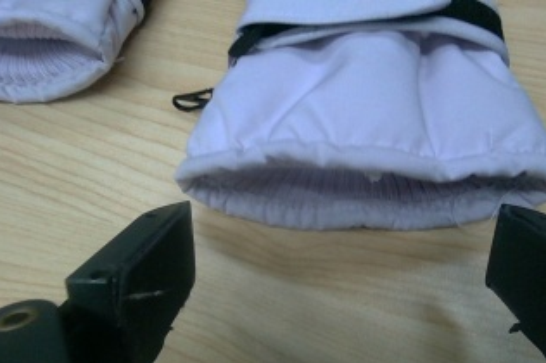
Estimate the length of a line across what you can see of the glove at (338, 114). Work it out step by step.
True span ≈ 10.3 cm
Endpoints: (201, 114), (536, 114)
Span in the image = 536 - 201 = 335 px
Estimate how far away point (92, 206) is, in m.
0.14
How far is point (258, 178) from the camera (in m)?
0.13
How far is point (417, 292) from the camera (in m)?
0.12
